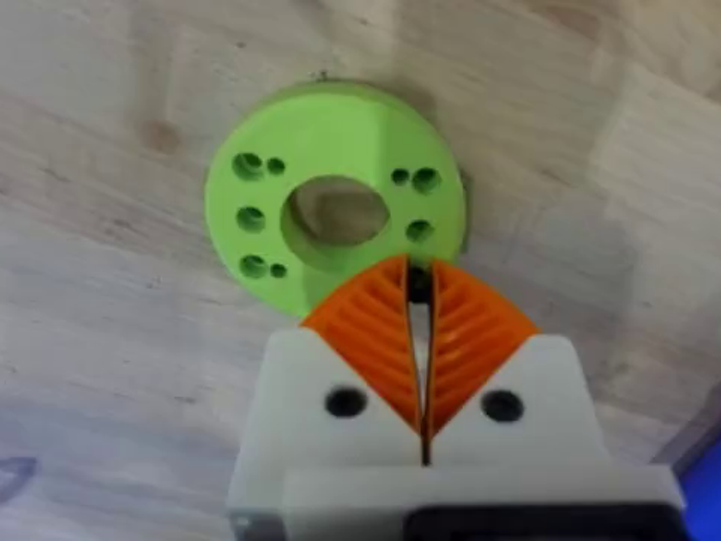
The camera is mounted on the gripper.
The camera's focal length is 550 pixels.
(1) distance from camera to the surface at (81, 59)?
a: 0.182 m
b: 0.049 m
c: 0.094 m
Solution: a
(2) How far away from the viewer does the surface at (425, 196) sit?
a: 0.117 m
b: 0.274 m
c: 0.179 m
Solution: c
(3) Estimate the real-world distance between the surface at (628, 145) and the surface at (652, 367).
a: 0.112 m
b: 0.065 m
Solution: a
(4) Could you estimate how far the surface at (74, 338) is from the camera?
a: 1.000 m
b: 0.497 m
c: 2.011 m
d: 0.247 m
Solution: d
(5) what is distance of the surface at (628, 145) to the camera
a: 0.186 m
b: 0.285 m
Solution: a
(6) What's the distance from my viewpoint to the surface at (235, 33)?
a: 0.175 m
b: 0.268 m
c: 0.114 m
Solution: a
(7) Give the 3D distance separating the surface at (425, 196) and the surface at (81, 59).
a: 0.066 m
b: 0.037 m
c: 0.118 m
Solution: c
